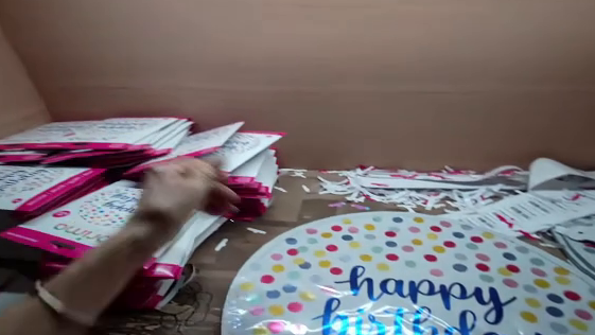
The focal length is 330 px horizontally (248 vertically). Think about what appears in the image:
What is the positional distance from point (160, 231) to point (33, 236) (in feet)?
0.582

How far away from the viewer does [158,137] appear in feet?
1.656

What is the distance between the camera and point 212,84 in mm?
640

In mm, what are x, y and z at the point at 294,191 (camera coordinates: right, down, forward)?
(-5, 59, 604)

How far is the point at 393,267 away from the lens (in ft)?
1.337

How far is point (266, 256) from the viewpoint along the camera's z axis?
1.393 ft

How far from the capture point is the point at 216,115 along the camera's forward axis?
0.655 meters

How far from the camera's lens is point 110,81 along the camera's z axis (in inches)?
25.56

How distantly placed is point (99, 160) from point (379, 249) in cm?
40.7

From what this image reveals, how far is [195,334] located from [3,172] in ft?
1.196

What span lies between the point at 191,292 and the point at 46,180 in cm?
25.2

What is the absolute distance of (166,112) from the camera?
25.86 inches

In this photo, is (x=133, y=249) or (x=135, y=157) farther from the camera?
(x=135, y=157)

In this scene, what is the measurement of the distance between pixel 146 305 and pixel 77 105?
0.555 m

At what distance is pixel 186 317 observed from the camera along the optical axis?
327 mm

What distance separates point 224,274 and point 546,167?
0.594 meters

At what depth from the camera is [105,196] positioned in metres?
0.414

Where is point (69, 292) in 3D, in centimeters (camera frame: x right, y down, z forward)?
(-15.3, 11.0, 20.0)

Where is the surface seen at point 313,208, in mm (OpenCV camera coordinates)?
(27, 90, 547)
